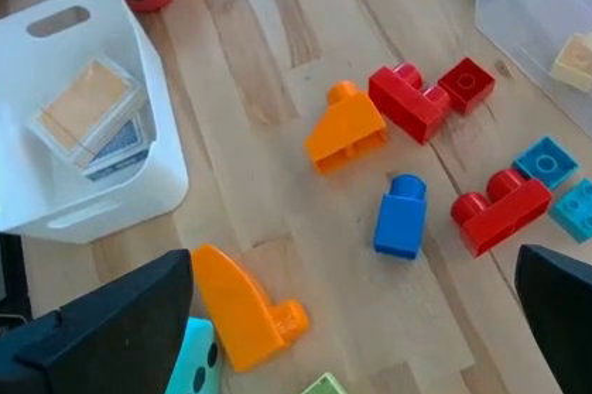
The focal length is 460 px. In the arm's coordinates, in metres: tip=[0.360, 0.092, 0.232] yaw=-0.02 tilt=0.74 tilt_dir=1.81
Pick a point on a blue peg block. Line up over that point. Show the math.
Blue peg block: pixel (399, 216)
Where the gripper would land: (415, 333)
Error right in the picture: about -0.005 m
Error up in the picture: about 0.078 m
Picture right, in the arm's axes = (cos(yaw), sin(yaw)) = (cos(-0.02), sin(-0.02)) = (1.000, -0.020)
Picture up, in the arm's axes = (-sin(yaw), cos(yaw)) = (0.020, 1.000)
Move = error right * picture right + error up * picture up = -0.005 * (1.000, -0.020) + 0.078 * (0.020, 1.000) = (-0.003, 0.078) m
New position = tip + move = (0.360, 0.092) + (-0.003, 0.078) = (0.357, 0.170) m
Distance to move = sqrt((-0.003)^2 + 0.078^2) = 0.078 m
Lined up to begin with (within 0.02 m)? 0.078 >= 0.02, so no
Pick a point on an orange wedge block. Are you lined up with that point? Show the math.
Orange wedge block: pixel (346, 127)
Where the gripper would land: (415, 333)
Error right in the picture: about -0.040 m
Error up in the picture: about 0.151 m
Picture right, in the arm's axes = (cos(yaw), sin(yaw)) = (cos(-0.02), sin(-0.02)) = (1.000, -0.020)
Picture up, in the arm's axes = (-sin(yaw), cos(yaw)) = (0.020, 1.000)
Move = error right * picture right + error up * picture up = -0.040 * (1.000, -0.020) + 0.151 * (0.020, 1.000) = (-0.037, 0.152) m
New position = tip + move = (0.360, 0.092) + (-0.037, 0.152) = (0.323, 0.244) m
Distance to move = sqrt((-0.037)^2 + 0.152^2) = 0.156 m
Lined up (within 0.02 m)? 0.156 >= 0.02, so no
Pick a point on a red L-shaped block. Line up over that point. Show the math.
Red L-shaped block: pixel (503, 209)
Where the gripper would land: (415, 333)
Error right in the picture: about 0.066 m
Error up in the picture: about 0.078 m
Picture right, in the arm's axes = (cos(yaw), sin(yaw)) = (cos(-0.02), sin(-0.02)) = (1.000, -0.020)
Picture up, in the arm's axes = (-sin(yaw), cos(yaw)) = (0.020, 1.000)
Move = error right * picture right + error up * picture up = 0.066 * (1.000, -0.020) + 0.078 * (0.020, 1.000) = (0.068, 0.077) m
New position = tip + move = (0.360, 0.092) + (0.068, 0.077) = (0.428, 0.169) m
Distance to move = sqrt(0.068^2 + 0.077^2) = 0.103 m
Lined up to begin with (within 0.02 m)? 0.103 >= 0.02, so no
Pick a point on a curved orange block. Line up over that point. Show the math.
Curved orange block: pixel (243, 307)
Where the gripper would land: (415, 333)
Error right in the picture: about -0.116 m
Error up in the picture: about 0.017 m
Picture right, in the arm's axes = (cos(yaw), sin(yaw)) = (cos(-0.02), sin(-0.02)) = (1.000, -0.020)
Picture up, in the arm's axes = (-sin(yaw), cos(yaw)) = (0.020, 1.000)
Move = error right * picture right + error up * picture up = -0.116 * (1.000, -0.020) + 0.017 * (0.020, 1.000) = (-0.116, 0.019) m
New position = tip + move = (0.360, 0.092) + (-0.116, 0.019) = (0.244, 0.111) m
Distance to move = sqrt((-0.116)^2 + 0.019^2) = 0.118 m
Lined up to begin with (within 0.02 m)? 0.118 >= 0.02, so no
